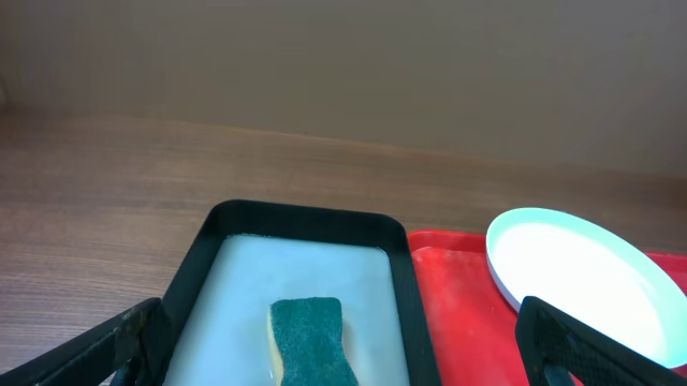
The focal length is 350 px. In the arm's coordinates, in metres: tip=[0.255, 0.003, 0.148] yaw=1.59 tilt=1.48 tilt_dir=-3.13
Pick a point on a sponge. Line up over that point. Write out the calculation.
Sponge: pixel (304, 320)
Spot straight below the gripper: below the picture
Offset right in the picture ~ -0.012 m
Offset up in the picture ~ 0.100 m
Picture right, in the arm's axes = (cos(yaw), sin(yaw)) = (cos(1.59), sin(1.59)) = (-0.019, 1.000)
Picture up, in the arm's axes = (-sin(yaw), cos(yaw)) = (-1.000, -0.019)
Move = offset right * picture right + offset up * picture up = -0.012 * (-0.019, 1.000) + 0.100 * (-1.000, -0.019) = (-0.100, -0.014) m
New position = tip + move = (0.255, 0.003) + (-0.100, -0.014) = (0.155, -0.011) m
Length of the move = sqrt((-0.100)**2 + (-0.014)**2) = 0.101 m
Lined up before moving (within 0.02 m)? 0.101 >= 0.02, so no
